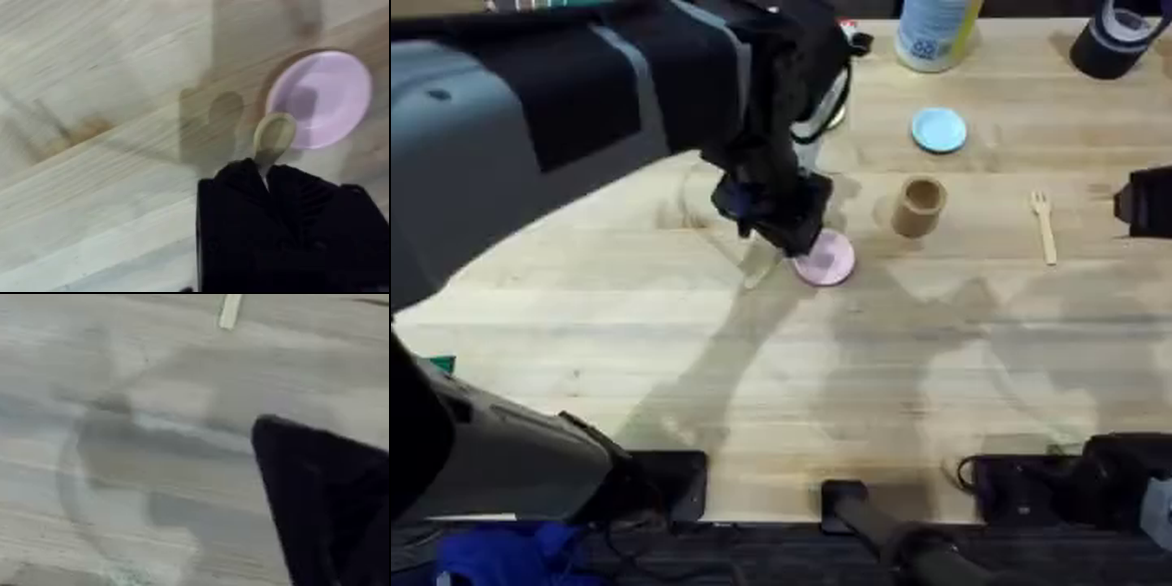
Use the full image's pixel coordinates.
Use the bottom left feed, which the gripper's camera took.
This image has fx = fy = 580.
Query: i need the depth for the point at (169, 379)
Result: Around 17.9 in
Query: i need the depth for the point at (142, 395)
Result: Around 17.8 in
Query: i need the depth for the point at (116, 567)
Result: Around 18.5 in
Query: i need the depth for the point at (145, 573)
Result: Around 18.6 in
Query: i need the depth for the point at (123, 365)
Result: Around 17.7 in
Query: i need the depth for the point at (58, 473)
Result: Around 17.9 in
